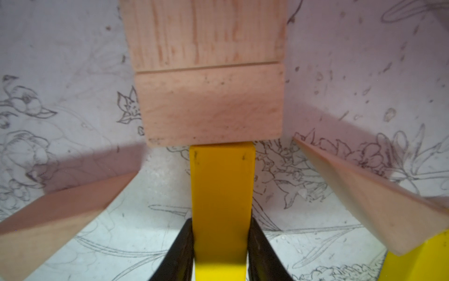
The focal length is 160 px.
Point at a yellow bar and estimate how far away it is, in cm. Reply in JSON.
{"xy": [222, 164], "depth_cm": 7.2}
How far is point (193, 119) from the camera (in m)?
0.066
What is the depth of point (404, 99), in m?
0.080
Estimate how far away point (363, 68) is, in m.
0.075
